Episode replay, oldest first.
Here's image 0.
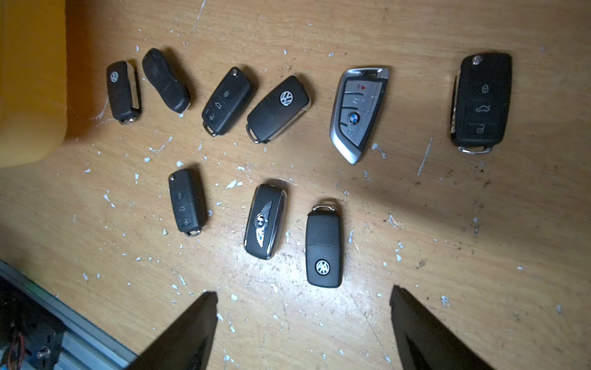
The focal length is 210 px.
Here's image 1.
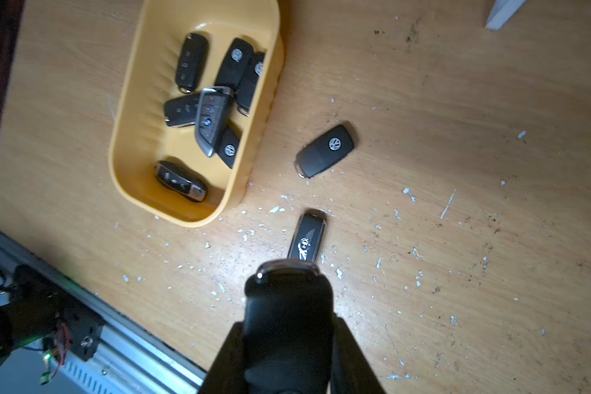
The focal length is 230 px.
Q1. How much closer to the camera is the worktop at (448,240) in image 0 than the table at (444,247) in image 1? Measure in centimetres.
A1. 6.8

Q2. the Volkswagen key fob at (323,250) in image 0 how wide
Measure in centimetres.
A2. 3.2

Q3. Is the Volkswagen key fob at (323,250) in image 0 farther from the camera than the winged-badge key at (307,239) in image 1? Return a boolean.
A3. False

